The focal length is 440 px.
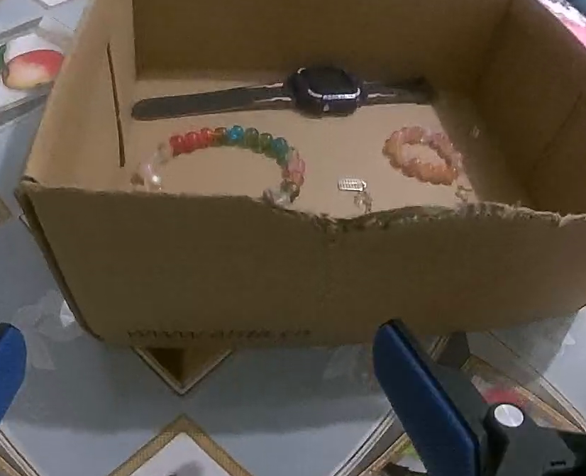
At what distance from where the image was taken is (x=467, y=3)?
0.288 meters

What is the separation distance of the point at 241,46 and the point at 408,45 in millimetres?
133

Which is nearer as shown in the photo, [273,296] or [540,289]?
[273,296]

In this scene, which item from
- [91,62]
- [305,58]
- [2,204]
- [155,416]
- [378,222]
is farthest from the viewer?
[305,58]

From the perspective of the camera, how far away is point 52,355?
0.172 m

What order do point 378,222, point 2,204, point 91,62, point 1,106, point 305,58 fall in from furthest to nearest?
point 305,58 > point 1,106 > point 2,204 > point 91,62 > point 378,222

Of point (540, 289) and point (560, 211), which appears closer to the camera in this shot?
point (540, 289)

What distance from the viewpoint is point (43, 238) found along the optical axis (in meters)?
0.108

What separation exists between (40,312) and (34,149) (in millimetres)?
118

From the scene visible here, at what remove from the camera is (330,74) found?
30.6cm

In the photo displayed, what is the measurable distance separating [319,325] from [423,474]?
0.095m

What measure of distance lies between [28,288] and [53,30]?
0.837 ft

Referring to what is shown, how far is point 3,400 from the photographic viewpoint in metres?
0.082

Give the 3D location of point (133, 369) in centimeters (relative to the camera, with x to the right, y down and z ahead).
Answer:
(-6.8, 6.0, 17.9)

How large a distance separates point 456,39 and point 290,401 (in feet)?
0.975

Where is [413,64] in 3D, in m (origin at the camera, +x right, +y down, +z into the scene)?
(0.104, -0.138, 0.331)

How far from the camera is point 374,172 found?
277 mm

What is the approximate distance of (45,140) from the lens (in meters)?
0.099

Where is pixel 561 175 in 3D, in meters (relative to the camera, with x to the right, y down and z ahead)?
(0.194, -0.039, 0.267)

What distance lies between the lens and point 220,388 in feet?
0.603

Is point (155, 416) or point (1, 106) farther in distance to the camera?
point (1, 106)

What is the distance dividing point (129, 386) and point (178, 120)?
17.1 cm

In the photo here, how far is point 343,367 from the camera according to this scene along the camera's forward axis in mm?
201
